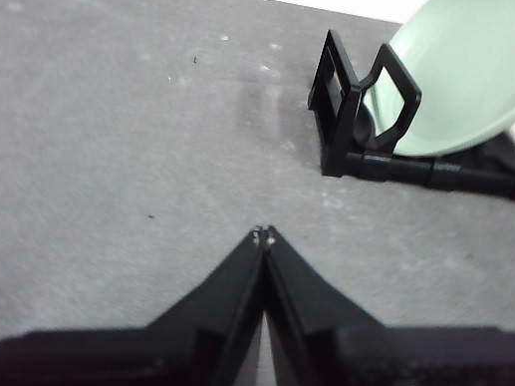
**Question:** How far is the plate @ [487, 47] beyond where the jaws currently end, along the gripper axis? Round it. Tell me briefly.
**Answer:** 26 centimeters more.

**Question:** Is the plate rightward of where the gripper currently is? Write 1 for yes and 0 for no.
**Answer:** 1

